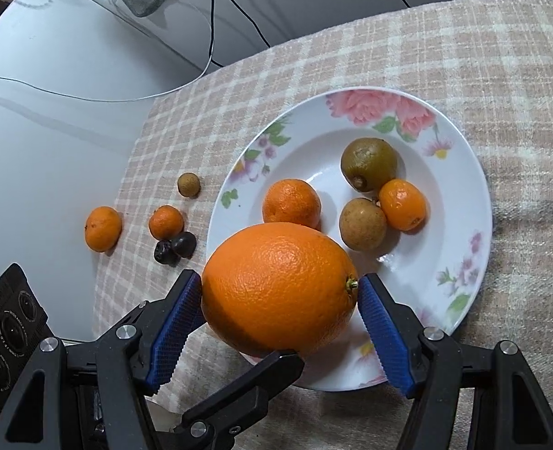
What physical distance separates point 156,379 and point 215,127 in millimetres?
286

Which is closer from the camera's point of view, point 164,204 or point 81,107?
point 164,204

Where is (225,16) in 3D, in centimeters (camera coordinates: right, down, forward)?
(-9.1, -36.5, 39.6)

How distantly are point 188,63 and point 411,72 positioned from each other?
1.774 ft

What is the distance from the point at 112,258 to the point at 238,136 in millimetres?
291

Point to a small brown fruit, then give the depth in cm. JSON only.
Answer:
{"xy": [189, 184], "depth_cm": 27.8}

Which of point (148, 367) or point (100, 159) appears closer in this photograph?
point (148, 367)

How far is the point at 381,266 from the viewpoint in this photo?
15.2 cm

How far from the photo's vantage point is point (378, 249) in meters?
0.15

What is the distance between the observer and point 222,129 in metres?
0.29

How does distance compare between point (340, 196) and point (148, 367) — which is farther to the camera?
point (340, 196)

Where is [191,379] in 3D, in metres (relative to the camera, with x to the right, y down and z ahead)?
(-0.076, 0.142, 0.222)

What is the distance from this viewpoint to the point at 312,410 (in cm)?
15.1

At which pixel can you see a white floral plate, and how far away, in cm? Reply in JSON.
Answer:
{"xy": [465, 207], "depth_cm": 11.1}

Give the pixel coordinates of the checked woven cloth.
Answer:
(527,74)

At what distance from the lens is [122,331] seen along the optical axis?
0.07 m

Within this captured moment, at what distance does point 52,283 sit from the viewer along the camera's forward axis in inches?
14.57

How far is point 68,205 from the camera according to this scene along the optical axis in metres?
0.39

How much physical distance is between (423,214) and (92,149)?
1.663 feet

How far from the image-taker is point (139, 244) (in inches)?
13.55

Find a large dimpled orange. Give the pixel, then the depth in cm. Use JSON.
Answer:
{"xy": [279, 288], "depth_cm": 10.5}
